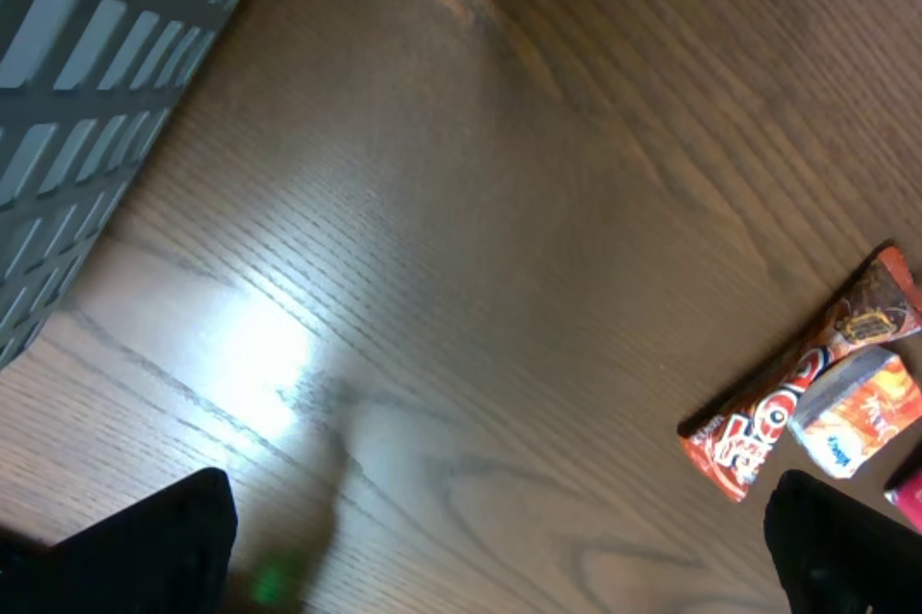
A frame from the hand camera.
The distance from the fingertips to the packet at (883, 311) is 31.8 centimeters.
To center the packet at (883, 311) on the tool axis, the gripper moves 22.3 centimeters right and 7.2 centimeters down.
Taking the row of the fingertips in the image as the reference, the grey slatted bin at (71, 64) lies above it.
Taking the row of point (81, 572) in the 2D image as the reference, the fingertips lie above it.
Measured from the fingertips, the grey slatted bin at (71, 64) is 16.1 centimeters away.
